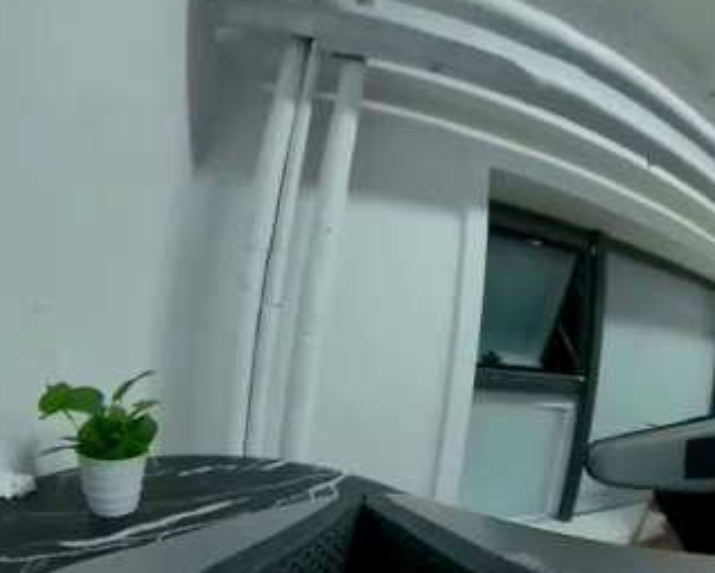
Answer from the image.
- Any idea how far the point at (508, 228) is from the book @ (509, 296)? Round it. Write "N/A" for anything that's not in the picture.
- N/A
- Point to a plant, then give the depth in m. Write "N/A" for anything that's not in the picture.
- (102, 432), 0.38 m
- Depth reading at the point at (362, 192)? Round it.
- 1.20 m
